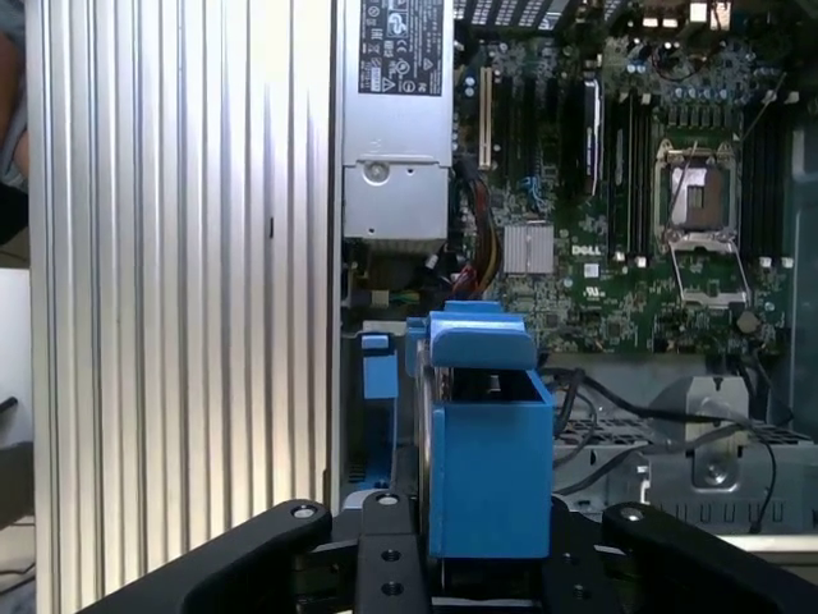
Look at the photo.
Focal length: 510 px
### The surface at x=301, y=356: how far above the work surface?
0.0 cm

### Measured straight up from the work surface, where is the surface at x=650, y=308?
1.6 cm

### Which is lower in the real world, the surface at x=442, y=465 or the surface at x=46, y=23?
the surface at x=46, y=23

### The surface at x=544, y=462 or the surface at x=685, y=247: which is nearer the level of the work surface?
the surface at x=685, y=247

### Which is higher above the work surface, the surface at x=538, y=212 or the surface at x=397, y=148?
the surface at x=397, y=148

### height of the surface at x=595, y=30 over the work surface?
6.9 cm

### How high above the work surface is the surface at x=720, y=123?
2.9 cm

